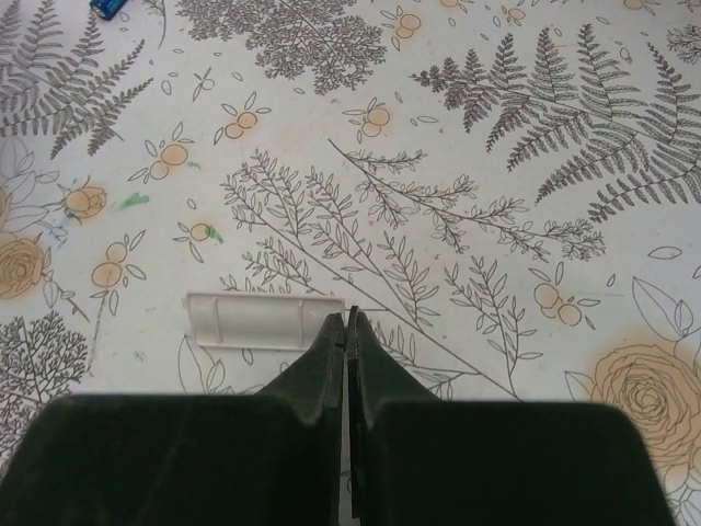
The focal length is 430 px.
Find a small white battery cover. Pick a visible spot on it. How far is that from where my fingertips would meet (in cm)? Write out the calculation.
Where the fingertips would meet: at (346, 323), depth ≈ 14.9 cm
Small white battery cover: at (257, 322), depth ≈ 15.6 cm
Ahead = object depth − fingertip depth = 15.6 − 14.9 = 0.7 cm
Right of the fingertips ≈ -3.2 cm
Down from the fingertips ≈ 0.1 cm
Straight-line distance = √(ahead² + right² + down²) = √(0.7² + (-3.2)² + 0.1²) = 3.3 cm
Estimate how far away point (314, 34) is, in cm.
21.5
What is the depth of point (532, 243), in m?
0.17
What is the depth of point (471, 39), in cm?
20.6
